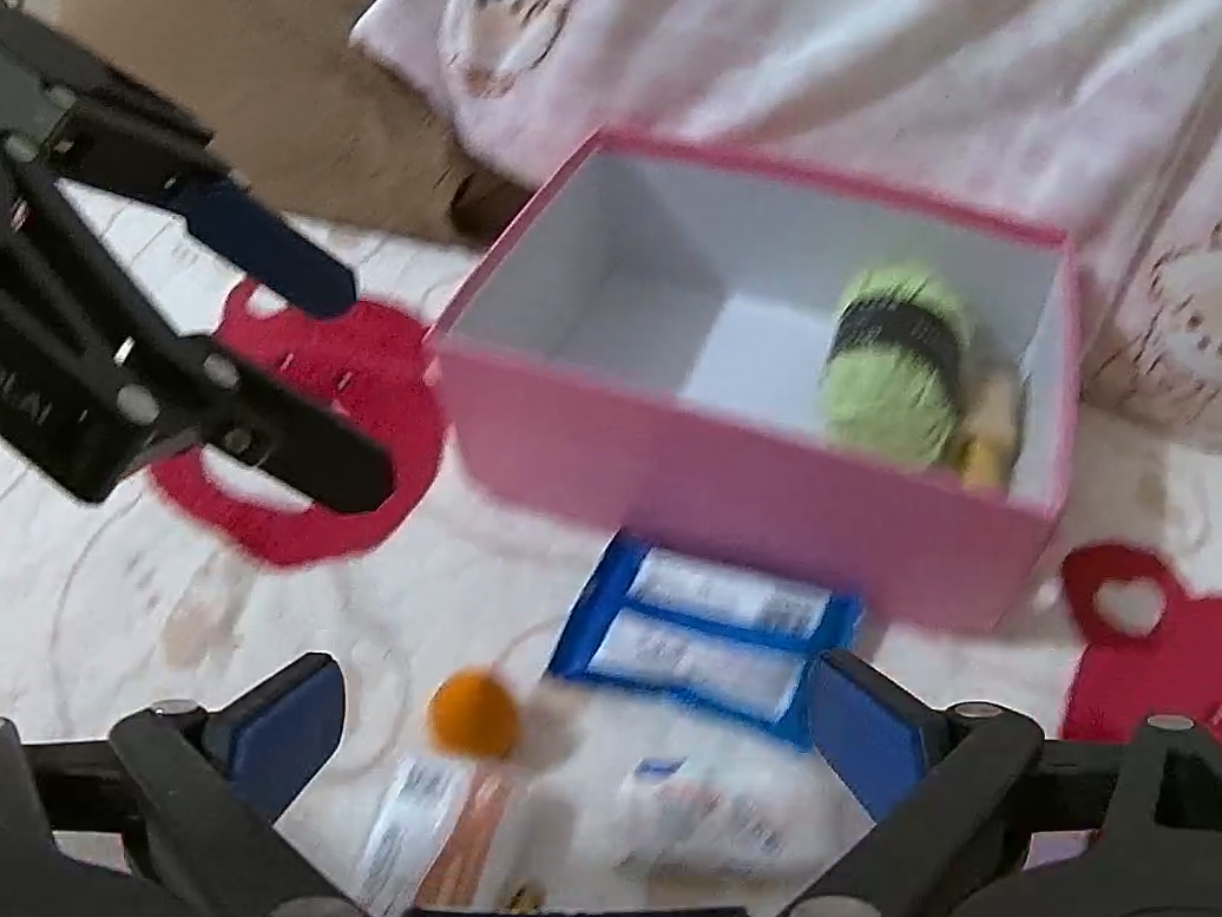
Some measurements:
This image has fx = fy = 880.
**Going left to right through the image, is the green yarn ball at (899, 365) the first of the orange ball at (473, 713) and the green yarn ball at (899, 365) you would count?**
no

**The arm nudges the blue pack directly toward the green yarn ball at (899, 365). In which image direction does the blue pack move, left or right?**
right

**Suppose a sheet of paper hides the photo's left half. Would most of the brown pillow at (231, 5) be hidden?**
yes

